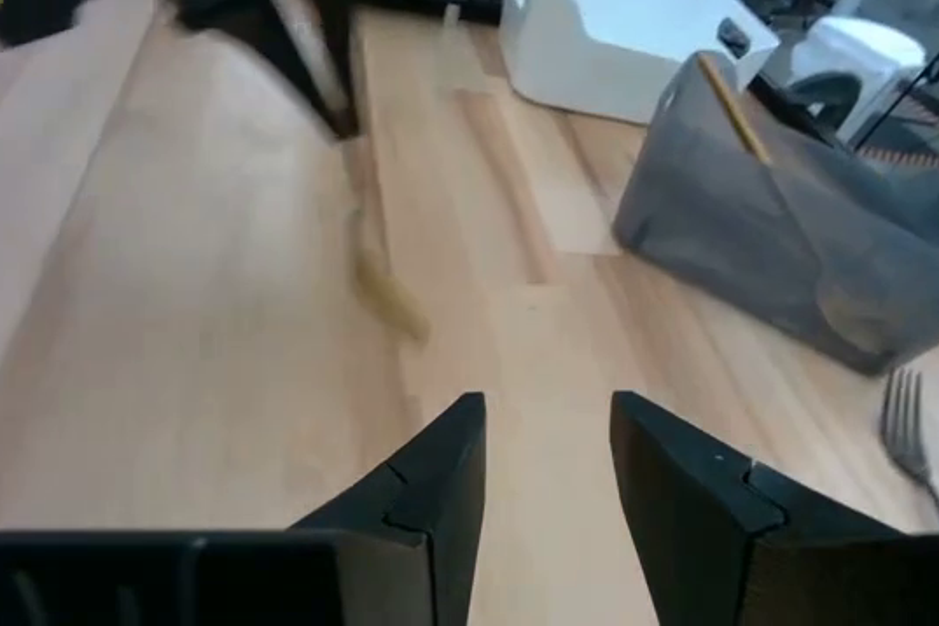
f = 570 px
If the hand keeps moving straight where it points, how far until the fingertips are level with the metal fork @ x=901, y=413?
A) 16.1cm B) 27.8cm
A)
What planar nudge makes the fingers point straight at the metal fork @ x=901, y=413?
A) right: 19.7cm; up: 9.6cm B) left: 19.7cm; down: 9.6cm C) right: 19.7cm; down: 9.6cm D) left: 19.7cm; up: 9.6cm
C)
